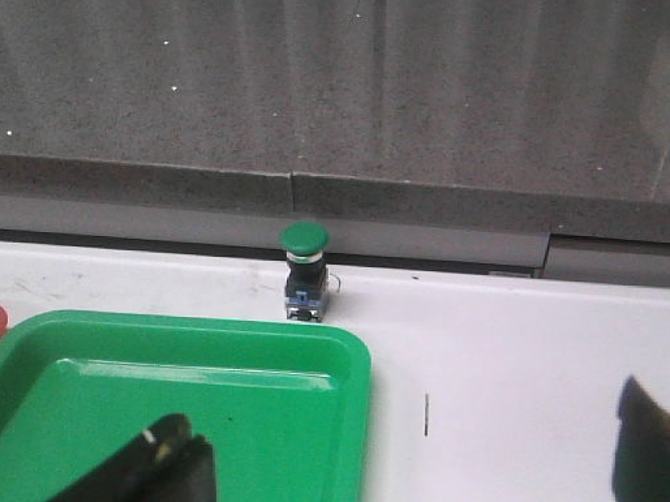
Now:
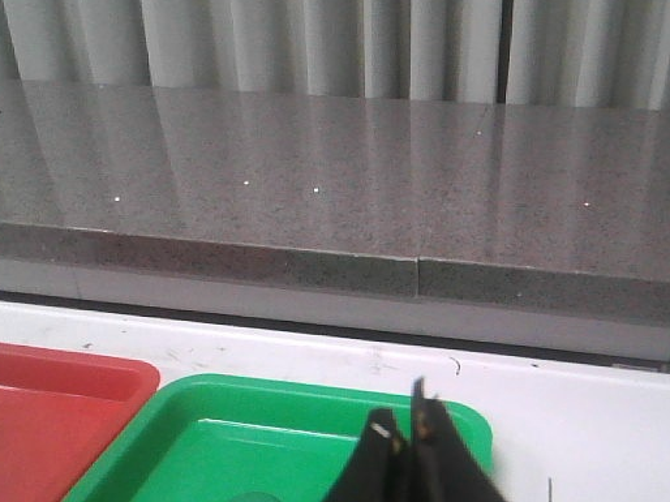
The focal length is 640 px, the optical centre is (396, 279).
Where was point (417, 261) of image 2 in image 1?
[290, 176]
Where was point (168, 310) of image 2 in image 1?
[13, 232]
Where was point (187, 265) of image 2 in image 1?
[26, 183]
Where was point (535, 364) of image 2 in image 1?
[415, 276]
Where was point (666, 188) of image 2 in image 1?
[546, 85]
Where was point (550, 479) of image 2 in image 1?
[427, 394]
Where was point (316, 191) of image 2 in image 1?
[174, 89]
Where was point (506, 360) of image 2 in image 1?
[387, 274]
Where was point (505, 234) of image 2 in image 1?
[383, 142]
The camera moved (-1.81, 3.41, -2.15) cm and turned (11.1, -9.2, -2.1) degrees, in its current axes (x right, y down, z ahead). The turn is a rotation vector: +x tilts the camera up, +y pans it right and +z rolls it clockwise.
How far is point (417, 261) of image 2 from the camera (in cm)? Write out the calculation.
Same point in image 1: (290, 176)
Lens distortion: small
Corrected for the turn = (290, 176) rotated by (-11.1, 9.2, 2.1) degrees = (396, 300)
Parallax in y = 300 - 261 = 39 px
Pixels from centre = 300 - 279 = 21 px
Depth = (focal length * move down - pixels from centre * move ahead) / parallax = (640 * 3.41 - 21 * (-2.15)) / 39 = (2182.4 - (-45.15)) / 39 = 2227.55 / 39 = 57.1 cm
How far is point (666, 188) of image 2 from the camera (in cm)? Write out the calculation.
Same point in image 1: (546, 85)
Lens distortion: small
Corrected for the turn = (546, 85) rotated by (-11.1, 9.2, 2.1) degrees = (657, 216)
Parallax in y = 216 - 188 = 28 px
Pixels from centre = 216 - 279 = -63 px
Depth = (focal length * move down - pixels from centre * move ahead) / parallax = (640 * 3.41 - (-63) * (-2.15)) / 28 = (2182.4 - 135.45) / 28 = 2046.95 / 28 = 73.1 cm
